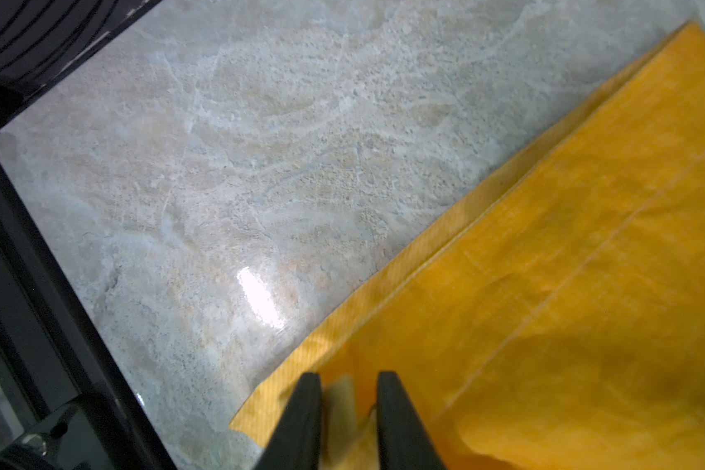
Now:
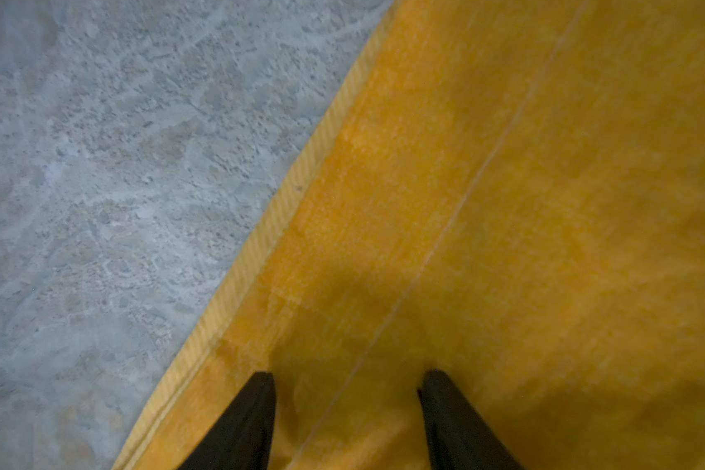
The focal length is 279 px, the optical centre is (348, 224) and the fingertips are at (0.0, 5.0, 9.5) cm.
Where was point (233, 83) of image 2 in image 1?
[487, 93]
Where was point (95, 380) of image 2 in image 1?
[319, 248]
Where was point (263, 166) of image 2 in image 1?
[488, 149]
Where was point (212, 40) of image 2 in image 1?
[482, 63]
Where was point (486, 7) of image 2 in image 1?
[658, 125]
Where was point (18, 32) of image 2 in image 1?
[357, 12]
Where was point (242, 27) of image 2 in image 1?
[503, 63]
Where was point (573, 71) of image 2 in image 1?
[702, 177]
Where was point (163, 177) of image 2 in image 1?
[420, 132]
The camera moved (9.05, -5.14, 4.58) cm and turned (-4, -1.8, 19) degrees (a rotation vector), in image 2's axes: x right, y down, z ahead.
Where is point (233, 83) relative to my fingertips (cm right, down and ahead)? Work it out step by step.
In image 1: (487, 93)
Lens distortion: small
With the camera's turn undone = (487, 93) rotated by (4, 1.8, -19) degrees = (447, 24)
Shift in x = 447 − 233 = 214 px
Pixels from centre = 447 − 348 = 99 px
Depth = (focal length × move right − pixels from centre × move ahead) ÷ shift = (279 × 9.05 − 99 × 4.58) ÷ 214 = (2524.95 − 453.42) ÷ 214 = 2071.53 ÷ 214 = 9.7 cm
Right of the camera ≈ -4.0 cm
Down from the camera ≈ -4.6 cm
Offset = (right, down, depth) − fingertips = (-4.0, -4.6, 9.7) − (0.0, 5.0, 9.5) = (-4.0, -9.6, 0.2) cm
Between the fingers? no
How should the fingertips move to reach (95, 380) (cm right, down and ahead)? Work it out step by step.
In image 1: (319, 248)
Lens distortion: small
With the camera's turn undone = (319, 248) rotated by (4, 1.8, -19) degrees = (334, 235)
Shift in x = 334 − 95 = 239 px
Pixels from centre = 334 − 348 = -14 px
Depth = (focal length × move right − pixels from centre × move ahead) ÷ shift = (279 × 9.05 − (-14) × 4.58) ÷ 239 = (2524.95 − (-64.12)) ÷ 239 = 2589.07 ÷ 239 = 10.8 cm
Right of the camera ≈ -9.9 cm
Down from the camera ≈ 5.7 cm
Offset = (right, down, depth) − fingertips = (-9.9, 5.7, 10.8) − (0.0, 5.0, 9.5) = (-9.9, 0.7, 1.3) cm
Between the fingers? no
